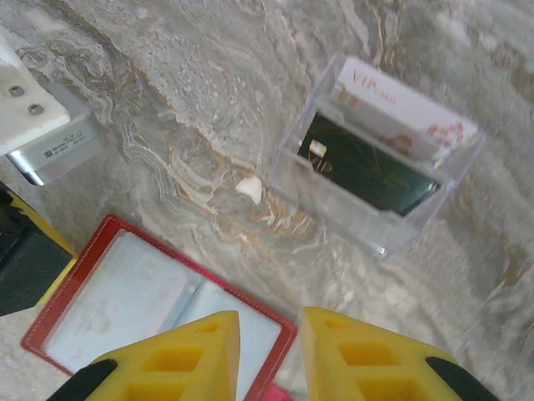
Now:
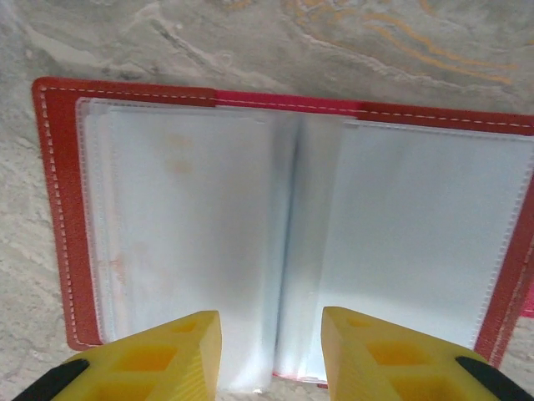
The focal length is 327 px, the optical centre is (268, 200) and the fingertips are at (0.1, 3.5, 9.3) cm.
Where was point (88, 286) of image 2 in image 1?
[60, 311]
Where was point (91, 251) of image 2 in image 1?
[76, 294]
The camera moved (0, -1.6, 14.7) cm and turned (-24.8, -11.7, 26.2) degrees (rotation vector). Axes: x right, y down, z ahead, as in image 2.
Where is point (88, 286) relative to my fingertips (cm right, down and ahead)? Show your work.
In image 1: (60, 311)
Lens distortion: small
With the camera's turn undone = (60, 311) rotated by (24.8, 11.7, -26.2) degrees = (184, 219)
Shift in x = 184 - 88 = 96 px
Pixels from centre = 184 - 268 = -84 px
Depth = (focal length * move right - pixels from centre * move ahead) / shift = (327 * 0 - (-84) * 14.7) / 96 = (0 - (-1234.8)) / 96 = 1234.8 / 96 = 12.9 cm
Right of the camera = (x - centre x) * depth / focal length = (88 - 268) * 12.9 / 327 = -7.1 cm
Down from the camera = (y - centre y) * depth / focal length = (286 - 200) * 12.9 / 327 = 3.4 cm
From the fingertips = (right, down, depth) - fingertips = (-7.1, 3.4, 12.9) - (0.1, 3.5, 9.3) = (-7.2, -0.1, 3.6) cm
Between the fingers? no
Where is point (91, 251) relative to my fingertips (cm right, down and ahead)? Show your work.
In image 1: (76, 294)
Lens distortion: small
With the camera's turn undone = (76, 294) rotated by (24.8, 11.7, -26.2) degrees = (187, 203)
Shift in x = 187 - 91 = 96 px
Pixels from centre = 187 - 268 = -81 px
Depth = (focal length * move right - pixels from centre * move ahead) / shift = (327 * 0 - (-81) * 14.7) / 96 = (0 - (-1190.7)) / 96 = 1190.7 / 96 = 12.4 cm
Right of the camera = (x - centre x) * depth / focal length = (91 - 268) * 12.4 / 327 = -6.7 cm
Down from the camera = (y - centre y) * depth / focal length = (251 - 200) * 12.4 / 327 = 1.9 cm
From the fingertips = (right, down, depth) - fingertips = (-6.7, 1.9, 12.4) - (0.1, 3.5, 9.3) = (-6.8, -1.6, 3.1) cm
Between the fingers? no
